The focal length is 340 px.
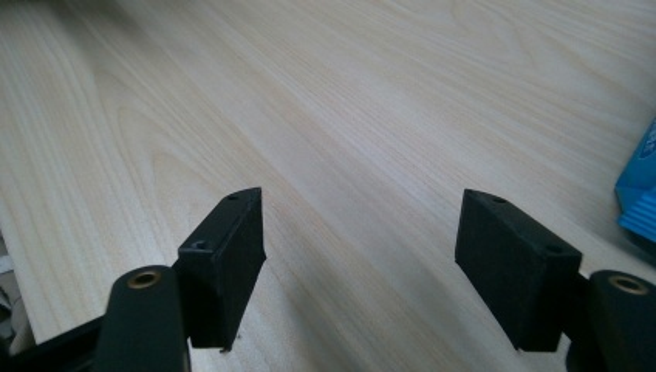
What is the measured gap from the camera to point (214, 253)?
0.064 m

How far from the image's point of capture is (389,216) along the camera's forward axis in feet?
0.423

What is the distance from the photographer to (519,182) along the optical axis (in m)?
0.131

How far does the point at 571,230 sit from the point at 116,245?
172mm

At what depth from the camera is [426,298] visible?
0.112 m

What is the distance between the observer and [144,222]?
0.453ft

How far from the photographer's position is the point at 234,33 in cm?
19.8

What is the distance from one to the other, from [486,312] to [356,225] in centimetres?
5.2

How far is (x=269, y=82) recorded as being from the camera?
0.570 ft

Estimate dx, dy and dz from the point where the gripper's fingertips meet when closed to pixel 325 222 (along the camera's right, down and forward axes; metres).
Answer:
(-0.010, 0.008, 0.018)

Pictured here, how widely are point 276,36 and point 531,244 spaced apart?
0.575 feet

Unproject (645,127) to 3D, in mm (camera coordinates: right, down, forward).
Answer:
(131, -24, 138)

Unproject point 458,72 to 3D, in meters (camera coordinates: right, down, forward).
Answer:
(0.064, -0.056, 0.164)

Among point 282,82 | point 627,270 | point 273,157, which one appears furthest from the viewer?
point 282,82

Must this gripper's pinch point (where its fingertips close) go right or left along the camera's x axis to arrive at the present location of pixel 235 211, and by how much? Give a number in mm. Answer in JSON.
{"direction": "left", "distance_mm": 31}

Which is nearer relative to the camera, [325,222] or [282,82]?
[325,222]

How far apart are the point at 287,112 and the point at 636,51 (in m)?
0.169

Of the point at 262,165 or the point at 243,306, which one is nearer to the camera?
the point at 243,306

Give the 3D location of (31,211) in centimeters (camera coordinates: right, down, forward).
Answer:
(-13.0, 1.1, 14.6)

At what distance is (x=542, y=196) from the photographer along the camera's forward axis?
12.7 centimetres

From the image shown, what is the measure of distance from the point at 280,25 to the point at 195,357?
176 mm

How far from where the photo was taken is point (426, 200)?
13.1 cm

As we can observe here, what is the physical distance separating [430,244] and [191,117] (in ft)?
0.416

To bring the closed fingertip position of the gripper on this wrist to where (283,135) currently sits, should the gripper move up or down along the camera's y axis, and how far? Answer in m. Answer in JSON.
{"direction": "up", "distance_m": 0.030}

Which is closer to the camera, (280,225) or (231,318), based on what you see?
(231,318)

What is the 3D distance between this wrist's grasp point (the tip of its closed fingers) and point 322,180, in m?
0.031

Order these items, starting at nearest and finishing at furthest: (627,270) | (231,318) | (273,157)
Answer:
1. (231,318)
2. (627,270)
3. (273,157)
